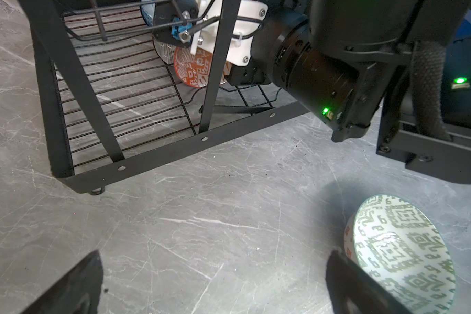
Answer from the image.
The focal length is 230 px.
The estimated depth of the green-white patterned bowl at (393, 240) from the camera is 30 cm.
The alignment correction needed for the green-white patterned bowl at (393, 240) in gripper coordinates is 23 cm to the right and 17 cm down.
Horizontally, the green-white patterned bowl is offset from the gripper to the right.
